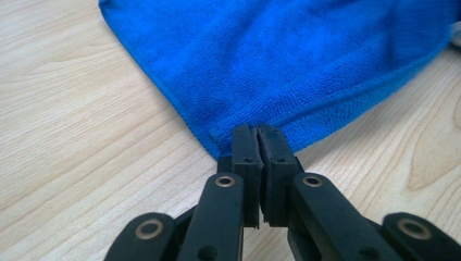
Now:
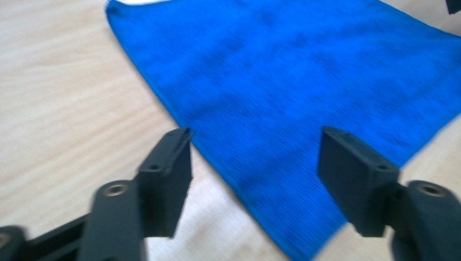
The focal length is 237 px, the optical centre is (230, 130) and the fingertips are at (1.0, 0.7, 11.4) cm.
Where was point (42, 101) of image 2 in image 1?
[56, 103]
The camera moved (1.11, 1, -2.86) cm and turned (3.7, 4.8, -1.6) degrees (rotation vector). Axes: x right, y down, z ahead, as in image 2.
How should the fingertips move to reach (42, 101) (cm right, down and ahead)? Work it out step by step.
In image 1: (56, 103)
Lens distortion: small
With the camera's turn undone = (56, 103) rotated by (-3.7, -4.8, 1.6) degrees = (25, 112)
Parallax in x = 25 − 42 = -17 px
Pixels from centre = 25 − 230 = -205 px
Depth = (focal length × move right − pixels from centre × move ahead) / parallax = (237 × 1.11 − (-205) × (-2.86)) / (-17) = (263.07 − 586.3) / (-17) = -323.23 / (-17) = 19.0 cm
Right of the camera ≈ -15.3 cm
Down from the camera ≈ -2.4 cm
Offset = (right, down, depth) − fingertips = (-15.3, -2.4, 19.0) − (1.0, 0.7, 11.4) = (-16.3, -3.1, 7.6) cm
Is that point where the fingertips would close? no
